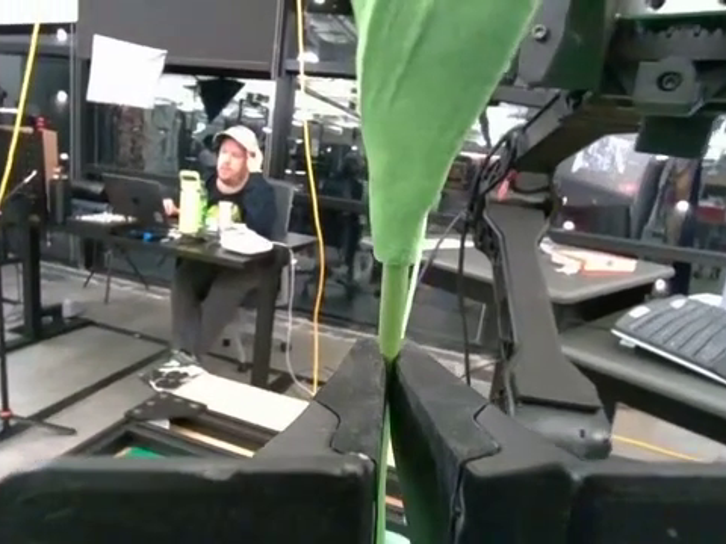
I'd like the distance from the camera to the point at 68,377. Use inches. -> 84.0
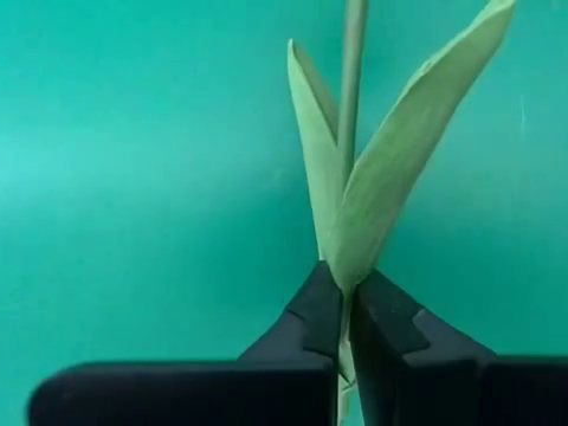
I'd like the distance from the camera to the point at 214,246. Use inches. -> 5.5
